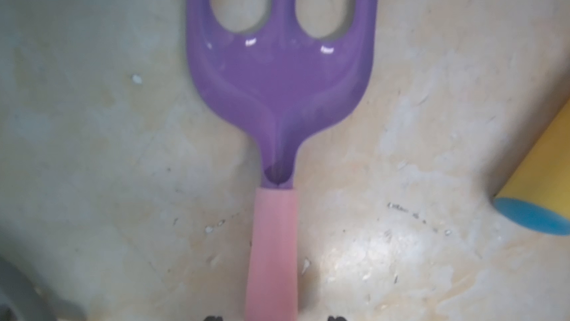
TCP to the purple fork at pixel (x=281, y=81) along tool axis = 35mm
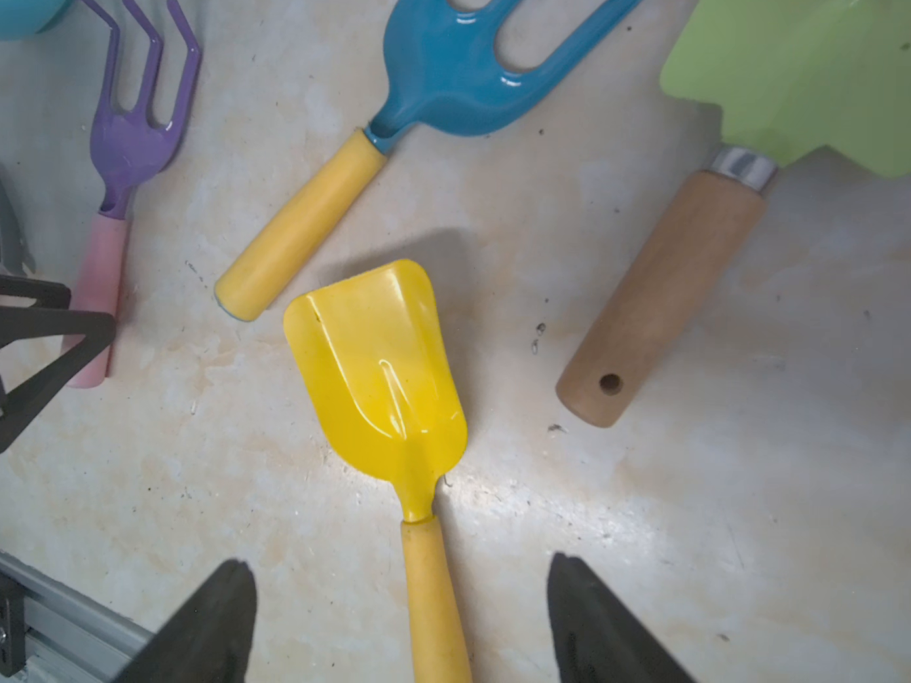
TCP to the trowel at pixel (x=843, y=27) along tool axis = 78mm
